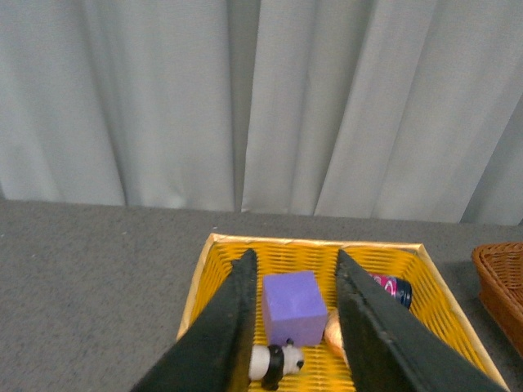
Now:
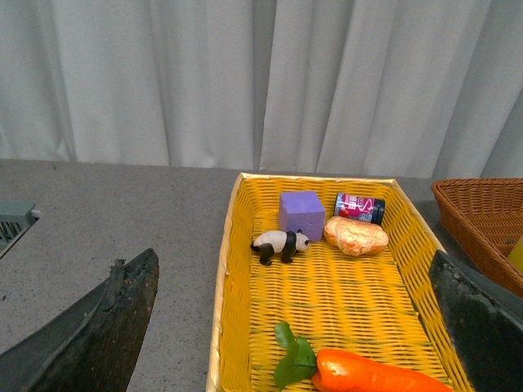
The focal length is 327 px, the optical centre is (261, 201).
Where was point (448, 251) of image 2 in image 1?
[499, 357]
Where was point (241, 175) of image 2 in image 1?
[211, 237]
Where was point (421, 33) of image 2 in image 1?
[467, 40]
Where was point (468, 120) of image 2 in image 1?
[515, 153]
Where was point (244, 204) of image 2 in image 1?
[213, 285]
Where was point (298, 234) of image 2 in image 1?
[287, 351]
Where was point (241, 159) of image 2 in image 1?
[217, 199]
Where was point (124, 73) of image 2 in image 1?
[50, 90]
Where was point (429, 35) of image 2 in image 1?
[479, 43]
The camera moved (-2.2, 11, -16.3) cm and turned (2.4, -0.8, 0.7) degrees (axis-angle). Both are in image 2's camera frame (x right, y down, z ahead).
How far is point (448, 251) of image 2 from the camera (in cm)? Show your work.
In image 1: (499, 357)
Lens distortion: small
Corrected for the turn = (499, 357) rotated by (-2.4, 0.8, -0.7) degrees = (513, 373)
Parallax in y = 373 - 251 = 122 px
Pixels from centre = 373 - 201 = 172 px
Depth = (focal length * move down - pixels from centre * move ahead) / parallax = (327 * 11 - 172 * (-16.3)) / 122 = (3597 - (-2803.6)) / 122 = 6400.6 / 122 = 52.5 cm
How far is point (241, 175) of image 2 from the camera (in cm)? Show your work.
In image 1: (211, 237)
Lens distortion: small
Corrected for the turn = (211, 237) rotated by (-2.4, 0.8, -0.7) degrees = (216, 251)
Parallax in y = 251 - 175 = 76 px
Pixels from centre = 251 - 201 = 50 px
Depth = (focal length * move down - pixels from centre * move ahead) / parallax = (327 * 11 - 50 * (-16.3)) / 76 = (3597 - (-815)) / 76 = 4412 / 76 = 58.1 cm
